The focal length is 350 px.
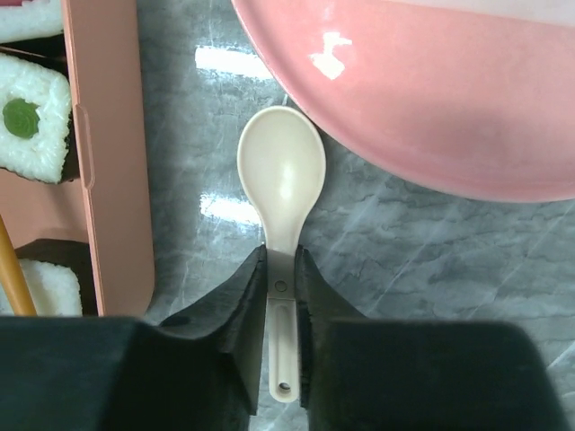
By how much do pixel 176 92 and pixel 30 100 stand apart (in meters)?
0.049

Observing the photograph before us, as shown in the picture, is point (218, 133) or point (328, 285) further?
point (218, 133)

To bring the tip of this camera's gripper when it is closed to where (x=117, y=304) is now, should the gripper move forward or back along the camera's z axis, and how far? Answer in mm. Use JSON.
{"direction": "back", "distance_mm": 22}

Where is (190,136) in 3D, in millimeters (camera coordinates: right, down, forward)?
(-43, -31, 145)

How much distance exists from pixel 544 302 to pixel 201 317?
13.8 centimetres

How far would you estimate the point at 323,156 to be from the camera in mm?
134

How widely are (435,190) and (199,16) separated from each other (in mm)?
112

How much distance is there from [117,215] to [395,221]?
0.342 ft

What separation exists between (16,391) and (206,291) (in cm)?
13.5

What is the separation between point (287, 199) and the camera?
139 mm

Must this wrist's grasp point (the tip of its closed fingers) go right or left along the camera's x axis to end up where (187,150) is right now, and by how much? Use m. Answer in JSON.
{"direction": "left", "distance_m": 0.039}

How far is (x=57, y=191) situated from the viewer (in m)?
0.154

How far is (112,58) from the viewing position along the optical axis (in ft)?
0.378

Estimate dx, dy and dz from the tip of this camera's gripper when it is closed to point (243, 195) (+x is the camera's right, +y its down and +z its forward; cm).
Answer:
(-1.6, -2.6, -0.1)

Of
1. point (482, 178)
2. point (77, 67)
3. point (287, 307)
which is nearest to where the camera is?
point (77, 67)

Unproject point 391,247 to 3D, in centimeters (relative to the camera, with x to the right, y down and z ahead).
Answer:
(4.0, 1.4, 14.5)

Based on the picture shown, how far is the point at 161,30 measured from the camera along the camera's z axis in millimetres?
136

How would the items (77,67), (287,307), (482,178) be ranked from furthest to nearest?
1. (287,307)
2. (482,178)
3. (77,67)

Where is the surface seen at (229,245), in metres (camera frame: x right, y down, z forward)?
(-0.028, 0.014, 0.155)

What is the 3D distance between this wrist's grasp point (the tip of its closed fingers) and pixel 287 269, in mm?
7

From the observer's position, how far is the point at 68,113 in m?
0.120

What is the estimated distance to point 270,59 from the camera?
121mm

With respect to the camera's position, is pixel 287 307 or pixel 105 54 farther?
pixel 287 307

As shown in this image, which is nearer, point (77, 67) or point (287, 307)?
point (77, 67)

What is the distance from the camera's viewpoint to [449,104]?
0.399 ft

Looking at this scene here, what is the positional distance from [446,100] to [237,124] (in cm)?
7.8

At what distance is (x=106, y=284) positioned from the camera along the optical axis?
4.71 inches
